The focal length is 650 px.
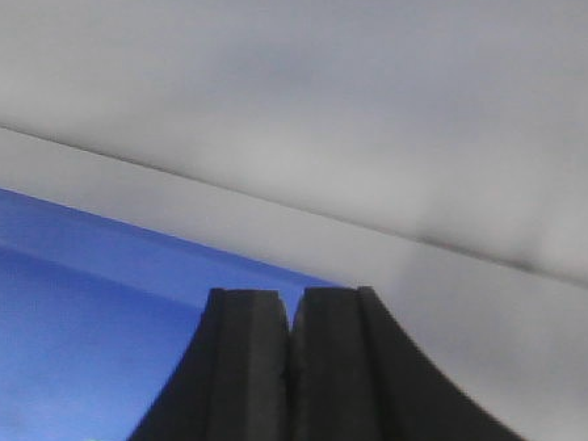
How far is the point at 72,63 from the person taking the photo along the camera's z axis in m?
0.559

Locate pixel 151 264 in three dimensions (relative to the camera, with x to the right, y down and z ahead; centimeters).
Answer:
(-8.8, 2.7, 40.3)

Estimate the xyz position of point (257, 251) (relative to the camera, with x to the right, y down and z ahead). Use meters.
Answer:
(-0.026, 0.022, 0.465)

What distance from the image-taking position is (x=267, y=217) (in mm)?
508

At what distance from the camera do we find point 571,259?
0.472m

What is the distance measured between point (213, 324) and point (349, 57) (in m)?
0.392

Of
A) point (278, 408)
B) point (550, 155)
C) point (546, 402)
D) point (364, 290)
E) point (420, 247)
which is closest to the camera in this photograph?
point (278, 408)

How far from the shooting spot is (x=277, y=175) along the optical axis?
20.97 inches

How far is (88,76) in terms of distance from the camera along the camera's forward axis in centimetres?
55.9

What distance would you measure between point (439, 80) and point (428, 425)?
0.396 meters

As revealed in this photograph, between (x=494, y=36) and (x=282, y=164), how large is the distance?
192mm

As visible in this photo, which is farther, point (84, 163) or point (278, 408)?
point (84, 163)

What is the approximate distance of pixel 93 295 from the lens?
15.62 inches

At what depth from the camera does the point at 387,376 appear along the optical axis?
8.9 cm

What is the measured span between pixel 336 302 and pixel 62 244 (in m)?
0.347

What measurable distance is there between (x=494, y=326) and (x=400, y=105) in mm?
164

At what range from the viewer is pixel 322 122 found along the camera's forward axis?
0.496 m

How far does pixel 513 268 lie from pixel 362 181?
0.127 metres

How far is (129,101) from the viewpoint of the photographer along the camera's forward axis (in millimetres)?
555

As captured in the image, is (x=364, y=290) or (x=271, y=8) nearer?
(x=364, y=290)

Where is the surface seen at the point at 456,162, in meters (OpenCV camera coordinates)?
(0.118, -0.043, 0.470)

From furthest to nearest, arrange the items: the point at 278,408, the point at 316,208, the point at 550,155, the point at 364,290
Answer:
the point at 316,208 → the point at 550,155 → the point at 364,290 → the point at 278,408

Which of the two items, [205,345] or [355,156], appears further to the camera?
[355,156]
